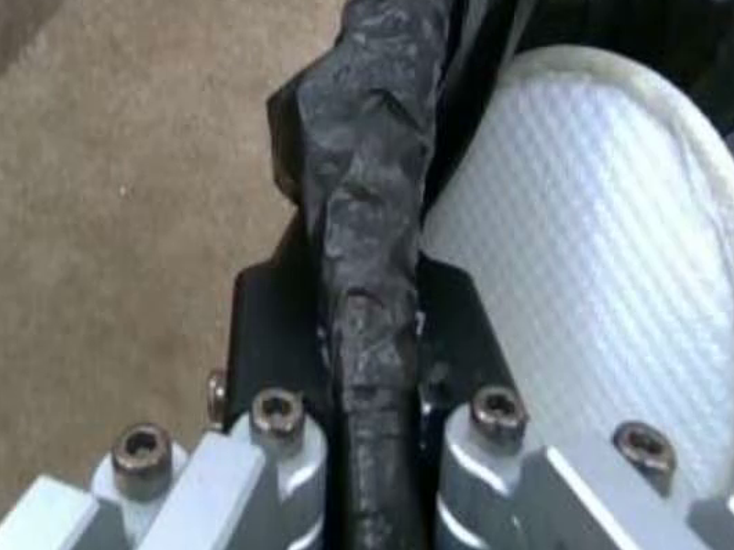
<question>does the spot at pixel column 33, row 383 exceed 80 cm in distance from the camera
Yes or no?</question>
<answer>no</answer>
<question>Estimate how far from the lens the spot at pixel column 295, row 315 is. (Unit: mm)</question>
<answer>Close to 119 mm.</answer>
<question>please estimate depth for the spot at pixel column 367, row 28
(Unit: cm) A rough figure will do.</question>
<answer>14 cm.</answer>
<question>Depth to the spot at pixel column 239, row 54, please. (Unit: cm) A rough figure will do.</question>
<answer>Looks like 58 cm.</answer>
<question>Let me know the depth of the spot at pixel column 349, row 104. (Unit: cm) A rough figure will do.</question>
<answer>It's about 13 cm away.</answer>
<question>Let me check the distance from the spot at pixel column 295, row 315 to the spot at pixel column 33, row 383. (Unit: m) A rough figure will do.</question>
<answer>It's about 0.40 m.</answer>
